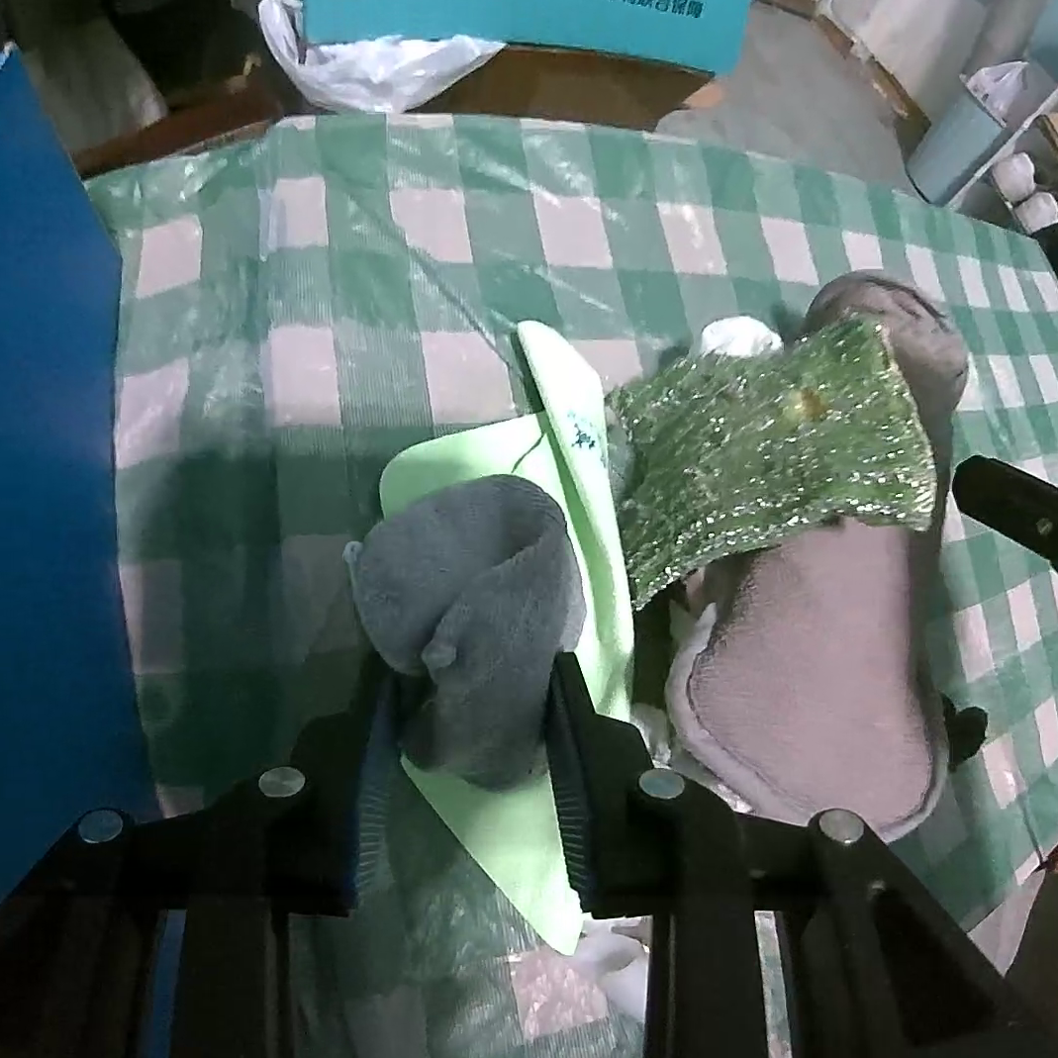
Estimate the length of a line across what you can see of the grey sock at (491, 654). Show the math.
Real size ≈ 5.8 cm
Edges: (435, 491), (532, 770)
Size in pixels = √((532 − 435)² + (770 − 491)²) = 295 px
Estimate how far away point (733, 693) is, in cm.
14.1
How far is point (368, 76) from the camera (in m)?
0.328
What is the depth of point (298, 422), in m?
0.178
